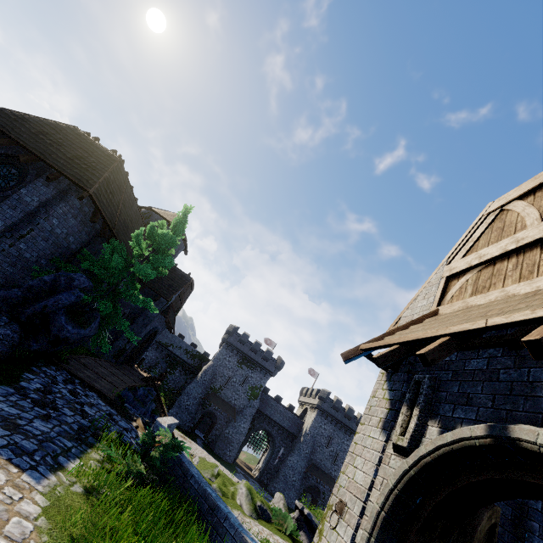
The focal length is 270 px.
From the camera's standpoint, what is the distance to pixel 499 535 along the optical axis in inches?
185

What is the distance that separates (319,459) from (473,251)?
49.5 m

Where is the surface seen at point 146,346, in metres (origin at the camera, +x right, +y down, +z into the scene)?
(-11.60, 6.96, 25.17)

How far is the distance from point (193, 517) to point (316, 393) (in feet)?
157

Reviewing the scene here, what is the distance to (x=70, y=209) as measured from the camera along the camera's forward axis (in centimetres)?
1183

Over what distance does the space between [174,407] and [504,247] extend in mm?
46653

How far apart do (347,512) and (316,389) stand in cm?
4996

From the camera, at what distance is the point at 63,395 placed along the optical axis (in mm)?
8438

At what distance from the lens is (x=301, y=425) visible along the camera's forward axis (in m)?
48.0

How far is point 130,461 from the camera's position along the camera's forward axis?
6273 mm

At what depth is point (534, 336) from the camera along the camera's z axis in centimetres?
234

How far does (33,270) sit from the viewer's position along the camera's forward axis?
12.1m

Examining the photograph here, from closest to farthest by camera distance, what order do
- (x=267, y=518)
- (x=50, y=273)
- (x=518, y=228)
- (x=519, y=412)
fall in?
(x=519, y=412), (x=518, y=228), (x=50, y=273), (x=267, y=518)

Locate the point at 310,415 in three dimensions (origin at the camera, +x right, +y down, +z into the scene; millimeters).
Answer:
(6865, 25574, 48281)

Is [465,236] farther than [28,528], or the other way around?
[465,236]

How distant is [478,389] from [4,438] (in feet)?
25.5

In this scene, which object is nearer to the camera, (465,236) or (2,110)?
(465,236)

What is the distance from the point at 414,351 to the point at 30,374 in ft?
36.0

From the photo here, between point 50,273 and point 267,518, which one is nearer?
point 50,273

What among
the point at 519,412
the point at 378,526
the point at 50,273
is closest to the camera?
the point at 519,412

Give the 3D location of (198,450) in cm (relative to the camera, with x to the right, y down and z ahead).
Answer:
(-887, 2193, 3319)

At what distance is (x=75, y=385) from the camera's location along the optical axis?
995 centimetres

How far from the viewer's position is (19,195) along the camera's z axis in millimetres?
10945
